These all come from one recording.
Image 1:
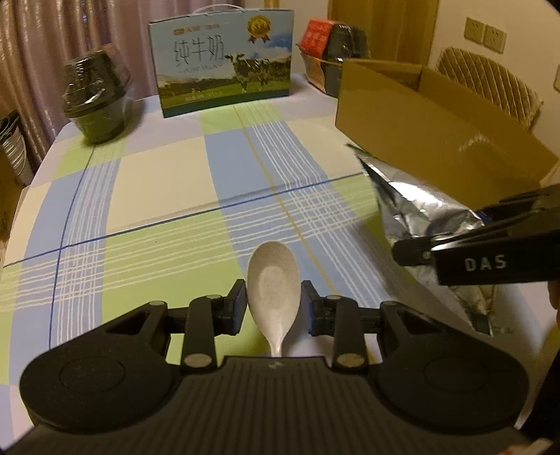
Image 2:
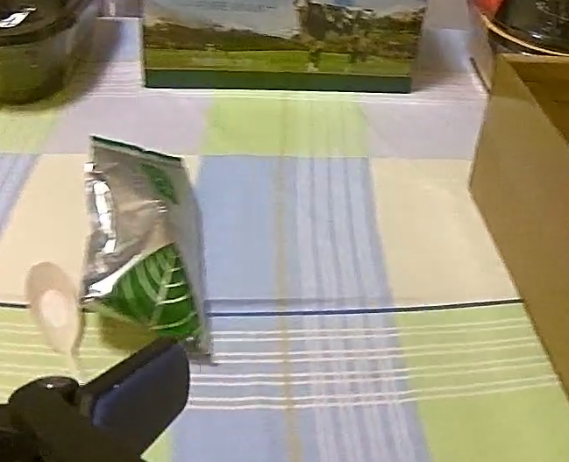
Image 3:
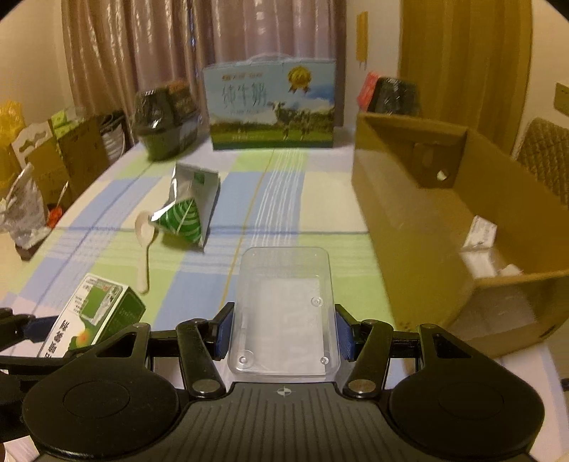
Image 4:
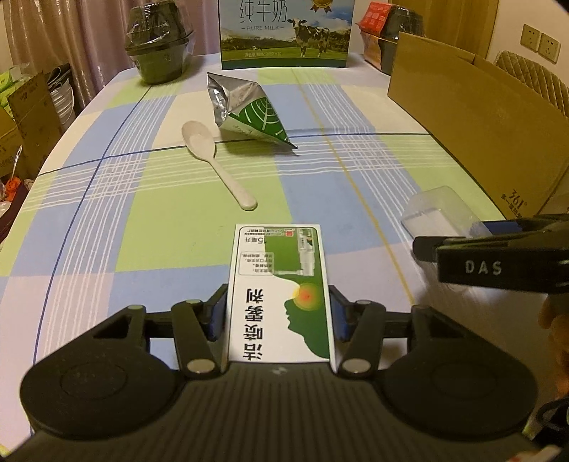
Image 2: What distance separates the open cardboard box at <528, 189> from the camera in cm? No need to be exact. Its depth is about 42 cm.
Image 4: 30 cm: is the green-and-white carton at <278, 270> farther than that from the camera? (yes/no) No
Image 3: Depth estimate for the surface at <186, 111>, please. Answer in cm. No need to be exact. Somewhere near 54 cm.
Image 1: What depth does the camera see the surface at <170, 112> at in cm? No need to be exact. It's about 45 cm away.
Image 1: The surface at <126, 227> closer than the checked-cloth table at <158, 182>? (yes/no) Yes
